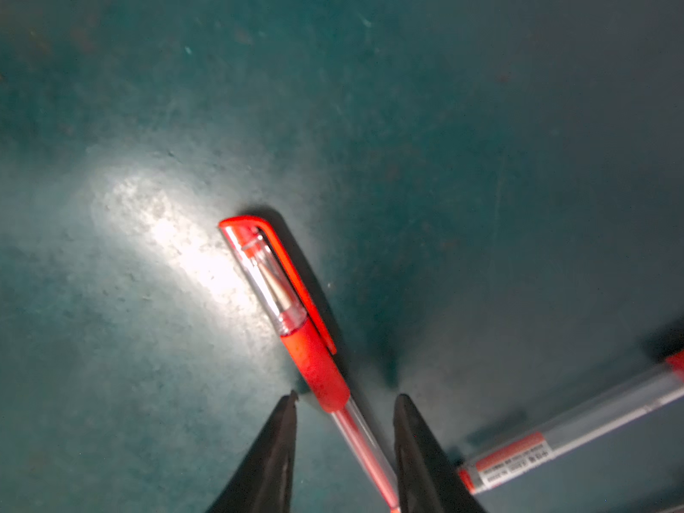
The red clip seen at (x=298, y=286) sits 0.091 m from the camera.
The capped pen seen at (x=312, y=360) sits 0.092 m from the camera.
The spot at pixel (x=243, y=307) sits 0.098 m from the camera.
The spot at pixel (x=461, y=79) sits 0.079 m from the camera.
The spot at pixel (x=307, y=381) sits 0.096 m from the camera.
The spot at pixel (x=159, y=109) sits 0.083 m from the camera.
